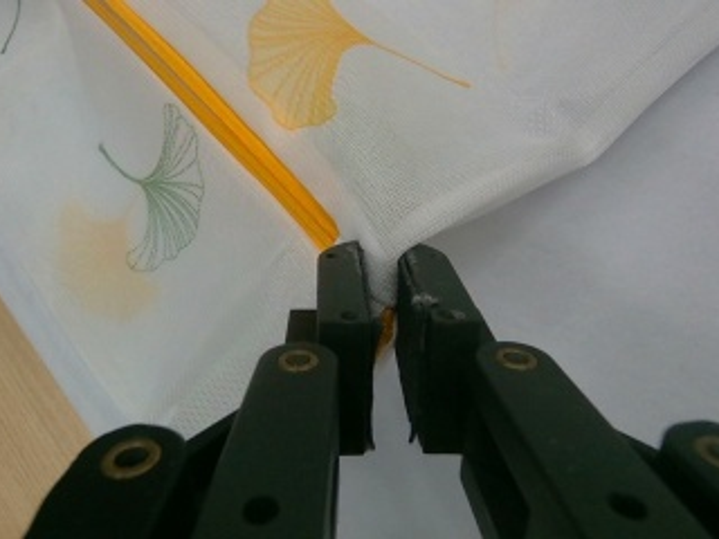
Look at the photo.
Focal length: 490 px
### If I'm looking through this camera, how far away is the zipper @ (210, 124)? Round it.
7 in.

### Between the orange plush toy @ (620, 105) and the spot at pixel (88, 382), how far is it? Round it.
Not in frame.

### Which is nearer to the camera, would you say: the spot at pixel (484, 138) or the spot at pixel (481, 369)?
The spot at pixel (481, 369).

